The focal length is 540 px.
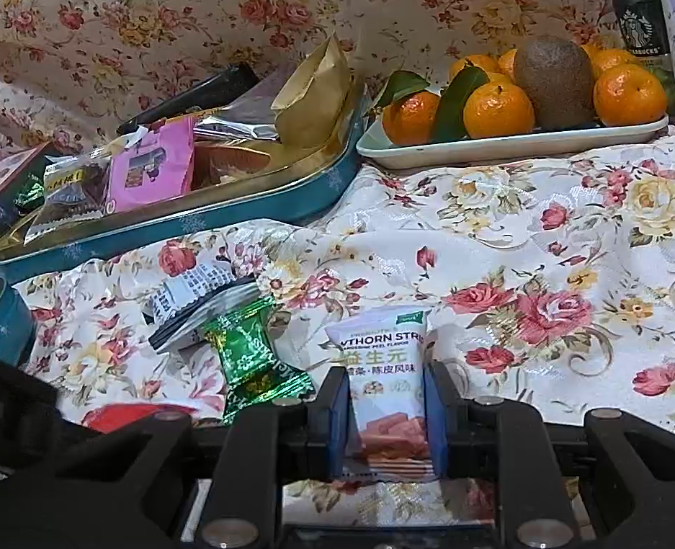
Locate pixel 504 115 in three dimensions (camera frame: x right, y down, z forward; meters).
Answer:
(0.091, -0.087, 0.276)

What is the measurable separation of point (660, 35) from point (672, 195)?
0.15m

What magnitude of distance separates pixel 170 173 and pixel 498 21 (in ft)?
0.86

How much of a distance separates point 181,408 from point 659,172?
236 millimetres

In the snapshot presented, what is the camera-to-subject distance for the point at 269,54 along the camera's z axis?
435 millimetres

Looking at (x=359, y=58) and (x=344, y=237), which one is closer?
(x=344, y=237)

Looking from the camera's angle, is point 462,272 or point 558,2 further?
point 558,2

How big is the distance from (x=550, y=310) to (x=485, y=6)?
275 mm

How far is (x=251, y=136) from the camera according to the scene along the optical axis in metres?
0.34

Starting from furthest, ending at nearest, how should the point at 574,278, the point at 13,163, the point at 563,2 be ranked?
the point at 13,163 > the point at 563,2 > the point at 574,278

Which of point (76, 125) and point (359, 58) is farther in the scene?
point (76, 125)

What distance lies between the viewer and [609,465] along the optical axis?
0.235 feet

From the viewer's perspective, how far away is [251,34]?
1.370 ft

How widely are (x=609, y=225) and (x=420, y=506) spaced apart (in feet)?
0.47

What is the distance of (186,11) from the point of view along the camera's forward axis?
0.40 meters

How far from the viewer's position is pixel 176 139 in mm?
347

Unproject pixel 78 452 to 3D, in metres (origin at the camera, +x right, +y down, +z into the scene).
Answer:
(-0.045, 0.030, 0.081)

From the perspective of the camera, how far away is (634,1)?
273mm

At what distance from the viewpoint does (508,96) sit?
0.28 meters

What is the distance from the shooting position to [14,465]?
3.16 inches

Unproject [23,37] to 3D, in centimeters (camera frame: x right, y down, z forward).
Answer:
(-31.5, -22.4, 42.5)

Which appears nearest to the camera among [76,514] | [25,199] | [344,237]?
[76,514]

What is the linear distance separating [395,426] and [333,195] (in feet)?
0.62
